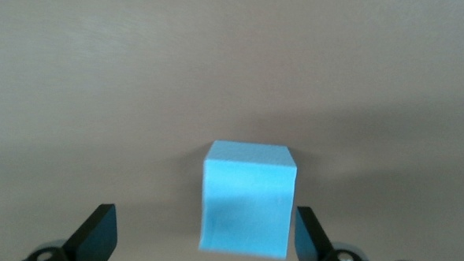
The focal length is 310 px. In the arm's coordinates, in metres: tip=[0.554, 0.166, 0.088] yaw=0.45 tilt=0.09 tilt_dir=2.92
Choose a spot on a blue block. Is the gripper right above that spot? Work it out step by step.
Blue block: at (248, 200)
Where the gripper would land: (214, 194)
Gap right in the picture ≈ 0.021 m
Gap up in the picture ≈ -0.003 m
Picture right, in the arm's axes = (cos(yaw), sin(yaw)) = (cos(0.45), sin(0.45)) = (0.900, 0.435)
Picture up, in the arm's axes = (-sin(yaw), cos(yaw)) = (-0.435, 0.900)
Move = gap right · picture right + gap up · picture up = 0.021 · (0.900, 0.435) + (-0.003) · (-0.435, 0.900) = (0.020, 0.006) m
Goal = tip + move = (0.554, 0.166) + (0.020, 0.006) = (0.574, 0.172) m
Length of the move = √(0.020² + 0.006²) = 0.021 m
Lined up (within 0.02 m)? 0.021 ≥ 0.02, so no
